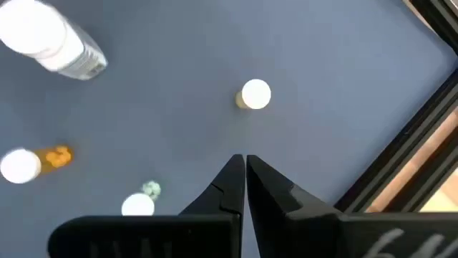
the white-capped bottle in-plane end effector correction: Left 5.9 inches, up 2.4 inches.
the white cap near [19, 163] horizontal offset from tool tip: Left 7.2 inches.
estimated depth of the white-capped bottle: 6.7 inches.
the white cap near [19, 163] depth: 7.6 inches.
